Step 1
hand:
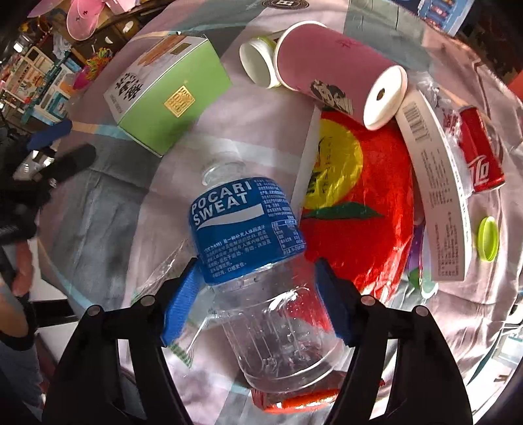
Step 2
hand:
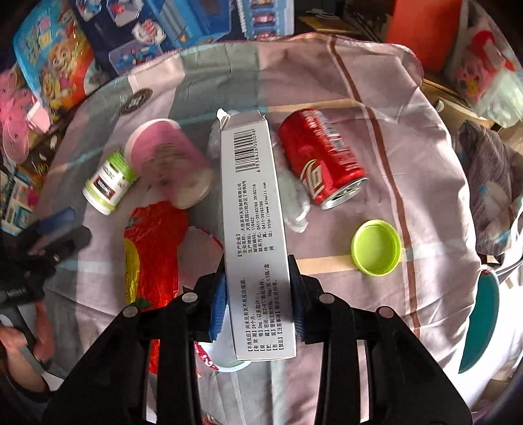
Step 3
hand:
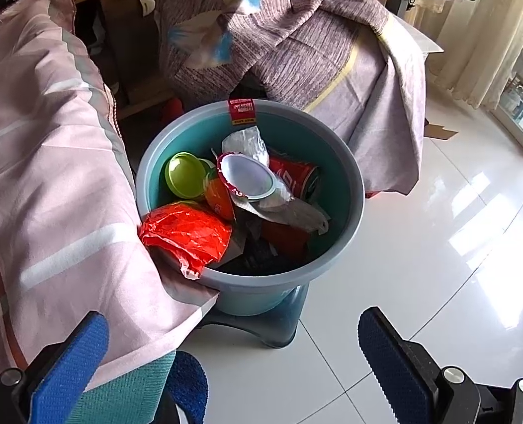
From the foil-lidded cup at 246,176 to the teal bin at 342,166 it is 10.7 cm.
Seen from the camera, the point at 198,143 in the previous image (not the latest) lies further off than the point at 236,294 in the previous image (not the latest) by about 14.7 cm.
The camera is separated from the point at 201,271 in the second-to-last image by 16.1 cm.
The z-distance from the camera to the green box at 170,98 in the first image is 12.7 cm.
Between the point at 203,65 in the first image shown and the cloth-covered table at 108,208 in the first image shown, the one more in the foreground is the point at 203,65 in the first image shown.
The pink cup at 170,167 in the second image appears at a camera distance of 17.5 cm.
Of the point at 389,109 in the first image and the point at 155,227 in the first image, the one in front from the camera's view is the point at 389,109 in the first image.
